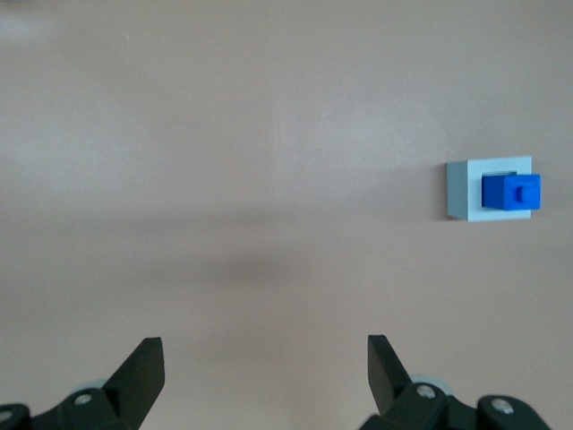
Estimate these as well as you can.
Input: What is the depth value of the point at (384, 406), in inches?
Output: 4.8 inches
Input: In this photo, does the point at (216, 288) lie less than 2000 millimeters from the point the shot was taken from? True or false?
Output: true
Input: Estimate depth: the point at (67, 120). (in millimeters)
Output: 607 millimeters
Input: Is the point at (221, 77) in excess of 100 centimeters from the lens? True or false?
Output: false
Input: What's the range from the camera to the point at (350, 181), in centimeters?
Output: 59.1 centimeters
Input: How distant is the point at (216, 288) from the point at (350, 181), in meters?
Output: 0.308 meters
